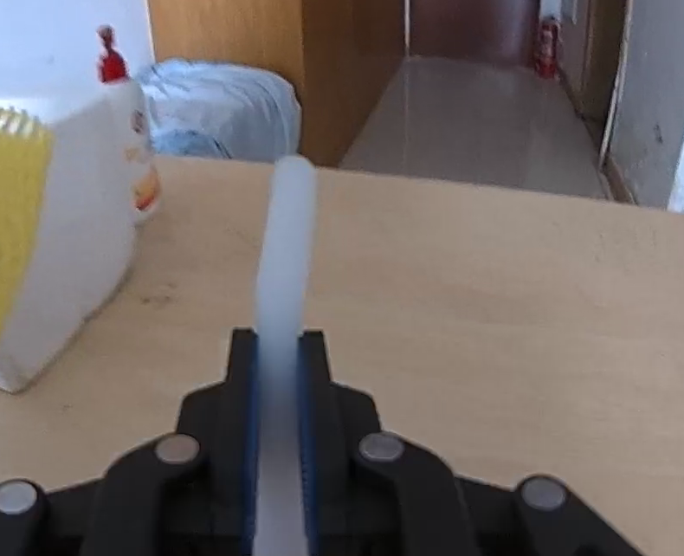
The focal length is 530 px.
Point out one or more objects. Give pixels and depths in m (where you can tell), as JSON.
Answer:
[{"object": "red-capped bottle", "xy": [137, 148]}, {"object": "white foam strip", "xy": [288, 261], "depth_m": 0.127}]

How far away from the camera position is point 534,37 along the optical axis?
3523 millimetres

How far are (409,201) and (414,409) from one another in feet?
0.881

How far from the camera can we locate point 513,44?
3.598m

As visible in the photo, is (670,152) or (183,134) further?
(670,152)

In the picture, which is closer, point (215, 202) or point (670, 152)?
point (215, 202)

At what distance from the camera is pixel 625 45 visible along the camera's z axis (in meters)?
1.888

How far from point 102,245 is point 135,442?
0.528ft

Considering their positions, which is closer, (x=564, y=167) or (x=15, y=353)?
(x=15, y=353)

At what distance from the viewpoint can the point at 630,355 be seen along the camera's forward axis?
0.355m

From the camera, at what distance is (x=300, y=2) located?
4.986 feet

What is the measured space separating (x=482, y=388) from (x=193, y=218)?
0.328 metres

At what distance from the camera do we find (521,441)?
0.998 ft

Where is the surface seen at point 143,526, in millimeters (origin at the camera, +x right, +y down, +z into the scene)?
(-26, 35, 64)

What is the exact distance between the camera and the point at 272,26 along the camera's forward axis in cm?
158.8

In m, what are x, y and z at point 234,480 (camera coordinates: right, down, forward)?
(-0.016, 0.032, 0.079)

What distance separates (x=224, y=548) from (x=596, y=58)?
10.248 ft

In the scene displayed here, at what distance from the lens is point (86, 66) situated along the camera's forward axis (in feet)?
4.601
